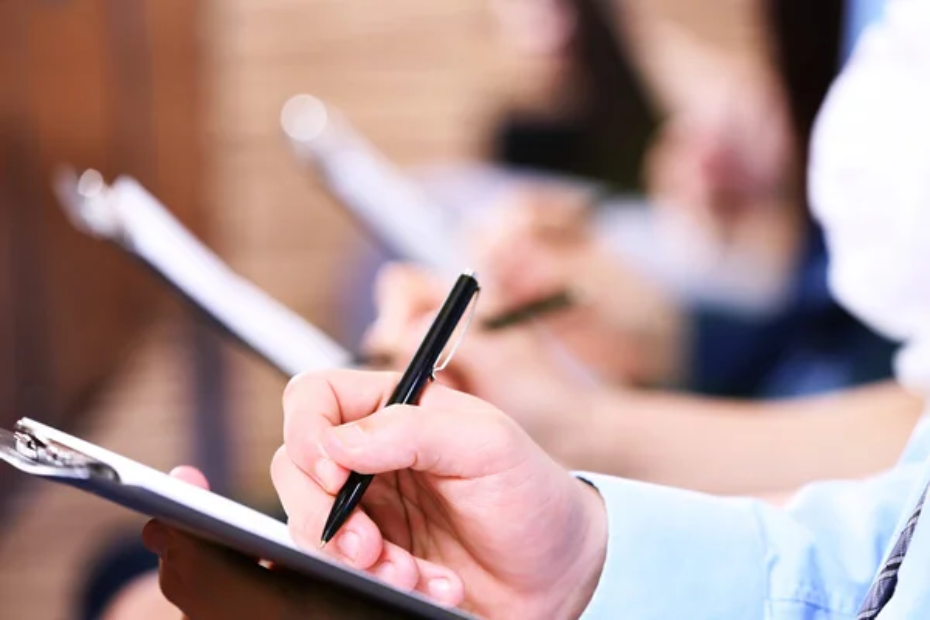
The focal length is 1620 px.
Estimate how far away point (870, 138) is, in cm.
86.3
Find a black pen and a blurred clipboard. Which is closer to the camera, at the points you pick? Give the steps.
Black pen: pixel (406, 391), depth ≈ 67.6 cm
Blurred clipboard: pixel (197, 270), depth ≈ 94.8 cm
Depths: 67.6 < 94.8
Closer: black pen
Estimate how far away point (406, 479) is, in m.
0.700
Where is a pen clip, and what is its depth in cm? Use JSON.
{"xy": [458, 340], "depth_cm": 72.1}
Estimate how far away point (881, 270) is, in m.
0.848
